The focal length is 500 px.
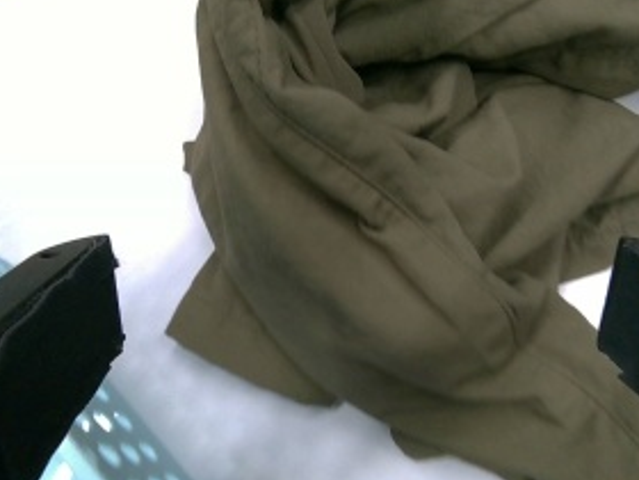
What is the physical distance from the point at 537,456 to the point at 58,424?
0.137 meters

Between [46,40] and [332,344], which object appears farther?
[46,40]

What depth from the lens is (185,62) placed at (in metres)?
0.258

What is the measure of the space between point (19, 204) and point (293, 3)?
17.0 cm

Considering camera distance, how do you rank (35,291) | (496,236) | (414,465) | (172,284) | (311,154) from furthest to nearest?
(172,284) → (414,465) → (496,236) → (311,154) → (35,291)

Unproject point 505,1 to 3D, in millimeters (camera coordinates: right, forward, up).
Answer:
(63, 166, 80)

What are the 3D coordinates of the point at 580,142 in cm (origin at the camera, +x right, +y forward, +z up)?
(9.5, 17.9, 3.5)

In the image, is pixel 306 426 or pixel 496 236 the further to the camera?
pixel 306 426

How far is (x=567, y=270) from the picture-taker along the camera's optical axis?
0.662 ft

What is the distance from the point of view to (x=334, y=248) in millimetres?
139

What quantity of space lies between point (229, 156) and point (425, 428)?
0.107m

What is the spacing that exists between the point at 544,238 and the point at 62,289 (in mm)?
149

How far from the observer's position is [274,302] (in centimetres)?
16.2

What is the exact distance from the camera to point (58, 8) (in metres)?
0.280

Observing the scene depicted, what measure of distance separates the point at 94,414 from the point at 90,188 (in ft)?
0.400

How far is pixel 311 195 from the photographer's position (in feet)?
0.463

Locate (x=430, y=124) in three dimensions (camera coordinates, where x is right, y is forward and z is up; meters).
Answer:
(0.040, 0.177, 0.041)

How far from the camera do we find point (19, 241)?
0.766ft

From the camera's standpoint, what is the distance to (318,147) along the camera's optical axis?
0.137 m

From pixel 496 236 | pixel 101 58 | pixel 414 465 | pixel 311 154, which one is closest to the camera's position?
pixel 311 154

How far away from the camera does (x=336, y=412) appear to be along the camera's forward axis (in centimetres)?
19.5

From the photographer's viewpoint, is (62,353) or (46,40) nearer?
(62,353)

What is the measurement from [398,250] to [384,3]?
9.2 centimetres
